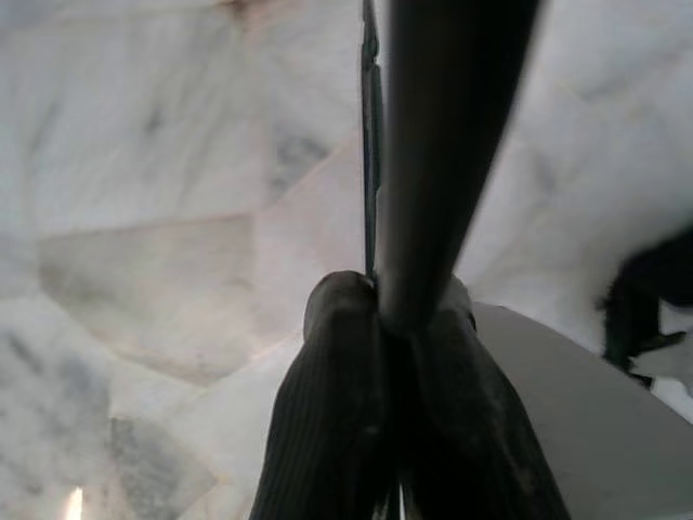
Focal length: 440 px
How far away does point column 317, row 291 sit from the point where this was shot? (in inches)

The depth is 4 in.

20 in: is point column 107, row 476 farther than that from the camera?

yes

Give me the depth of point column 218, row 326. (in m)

I'd say 0.68 m.

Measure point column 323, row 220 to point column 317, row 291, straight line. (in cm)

It comes to 57 cm.

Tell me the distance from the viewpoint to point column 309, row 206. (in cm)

66 cm or so.

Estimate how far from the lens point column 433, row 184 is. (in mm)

65 mm from the camera.

